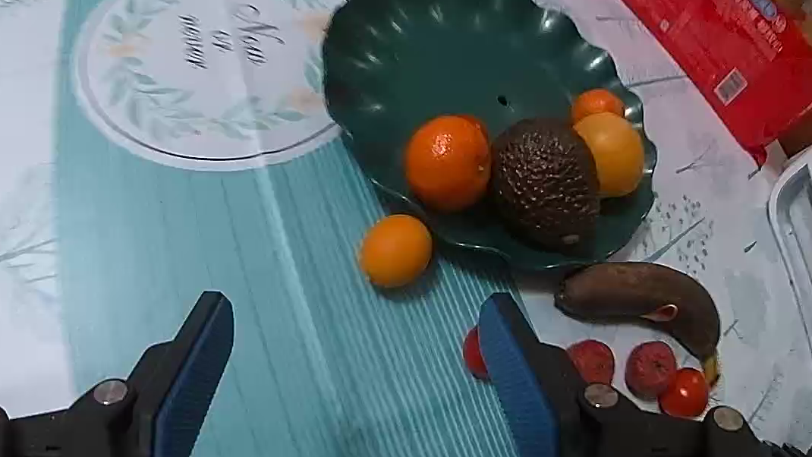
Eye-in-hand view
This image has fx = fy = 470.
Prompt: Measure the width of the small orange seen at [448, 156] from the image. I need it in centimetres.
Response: 4.2 cm.

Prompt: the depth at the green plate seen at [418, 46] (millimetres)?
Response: 311 mm.

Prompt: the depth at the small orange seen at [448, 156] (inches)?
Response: 8.3 in.

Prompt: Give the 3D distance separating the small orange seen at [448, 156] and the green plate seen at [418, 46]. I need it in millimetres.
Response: 129 mm.

